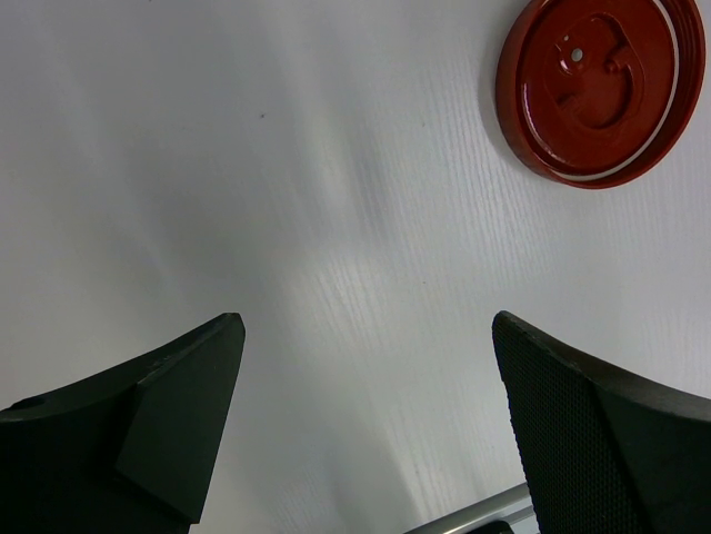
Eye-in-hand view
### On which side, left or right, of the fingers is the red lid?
right

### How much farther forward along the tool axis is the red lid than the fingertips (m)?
0.159

